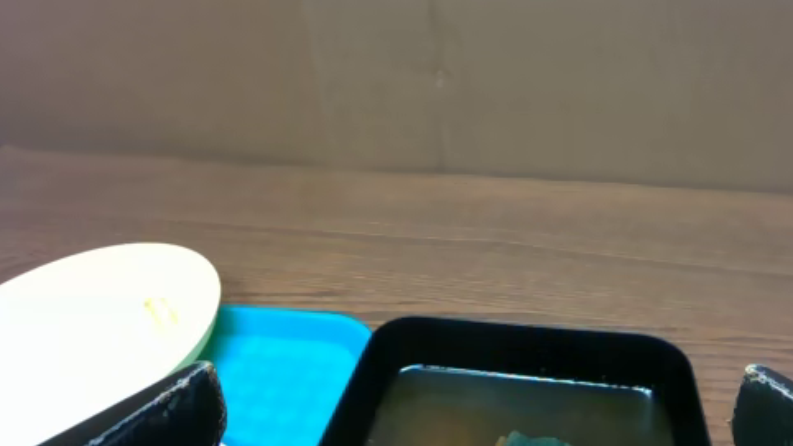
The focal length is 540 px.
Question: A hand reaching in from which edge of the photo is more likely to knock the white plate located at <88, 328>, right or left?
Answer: Left.

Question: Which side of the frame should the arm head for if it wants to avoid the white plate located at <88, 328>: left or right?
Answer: Right.

